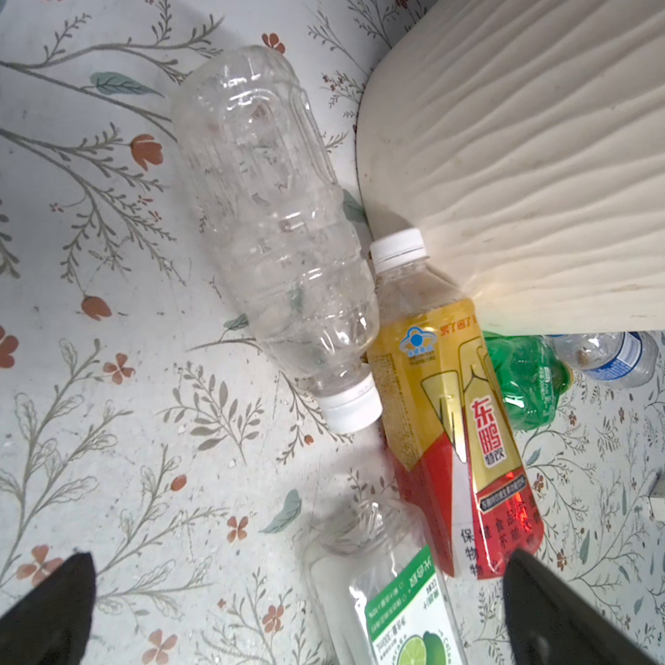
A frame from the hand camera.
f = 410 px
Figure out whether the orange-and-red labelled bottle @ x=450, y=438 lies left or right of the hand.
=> Right
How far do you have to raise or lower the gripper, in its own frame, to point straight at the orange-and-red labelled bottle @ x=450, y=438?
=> Down 5.2 cm
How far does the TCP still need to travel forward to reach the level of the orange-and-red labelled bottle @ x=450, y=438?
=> 11.0 cm
